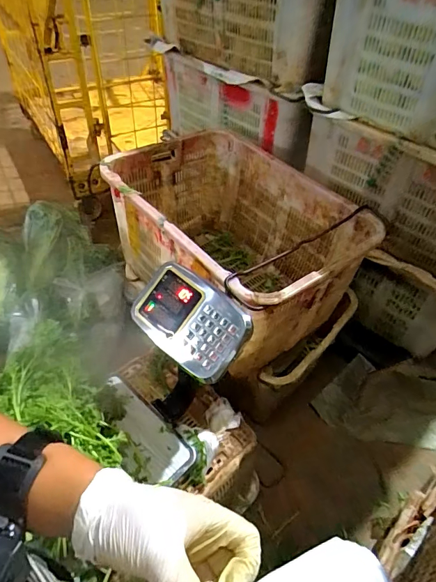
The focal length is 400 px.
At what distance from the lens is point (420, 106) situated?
0.906 m

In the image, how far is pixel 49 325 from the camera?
84.6 centimetres

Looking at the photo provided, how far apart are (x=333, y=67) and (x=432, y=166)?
14.51 inches

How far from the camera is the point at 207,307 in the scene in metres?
0.740

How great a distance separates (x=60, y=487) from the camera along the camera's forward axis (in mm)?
285

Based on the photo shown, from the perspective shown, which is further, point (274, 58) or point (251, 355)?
point (274, 58)

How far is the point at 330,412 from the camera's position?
1373 millimetres

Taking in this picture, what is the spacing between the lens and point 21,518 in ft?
0.913

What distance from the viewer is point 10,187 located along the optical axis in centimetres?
212.5

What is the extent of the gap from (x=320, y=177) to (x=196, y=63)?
1.835ft

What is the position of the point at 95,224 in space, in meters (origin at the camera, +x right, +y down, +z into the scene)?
(-0.620, -0.335, 2.012)

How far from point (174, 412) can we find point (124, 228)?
1.809ft

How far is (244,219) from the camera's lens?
4.683 ft

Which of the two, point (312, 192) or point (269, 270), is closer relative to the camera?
point (312, 192)

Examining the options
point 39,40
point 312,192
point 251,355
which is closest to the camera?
point 251,355

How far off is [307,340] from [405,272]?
353 mm

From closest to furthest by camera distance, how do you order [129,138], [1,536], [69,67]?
[1,536] → [129,138] → [69,67]

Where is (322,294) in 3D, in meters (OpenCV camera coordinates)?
(0.246, 0.008, 0.943)

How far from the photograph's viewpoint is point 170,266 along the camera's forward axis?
2.629 feet

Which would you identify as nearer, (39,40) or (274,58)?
(274,58)

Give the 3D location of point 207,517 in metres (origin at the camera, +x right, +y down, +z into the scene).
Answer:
(-0.007, 0.160, 0.284)

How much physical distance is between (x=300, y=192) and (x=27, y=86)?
1780 mm

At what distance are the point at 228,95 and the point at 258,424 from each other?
109.2cm
